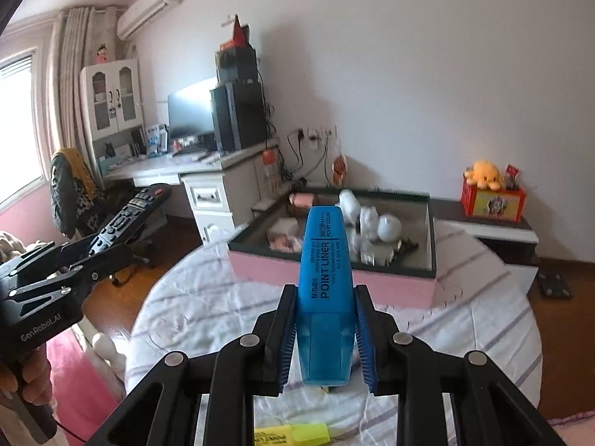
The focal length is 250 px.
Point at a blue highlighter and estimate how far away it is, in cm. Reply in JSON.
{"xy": [327, 252], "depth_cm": 12.4}
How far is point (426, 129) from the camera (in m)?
1.161
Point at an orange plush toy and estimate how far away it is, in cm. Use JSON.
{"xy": [485, 174], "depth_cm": 99.2}
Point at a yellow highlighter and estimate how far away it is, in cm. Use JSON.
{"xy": [288, 437], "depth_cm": 14.9}
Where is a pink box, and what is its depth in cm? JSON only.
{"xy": [397, 284], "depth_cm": 27.3}
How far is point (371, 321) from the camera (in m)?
0.083
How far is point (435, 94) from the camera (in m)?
1.061
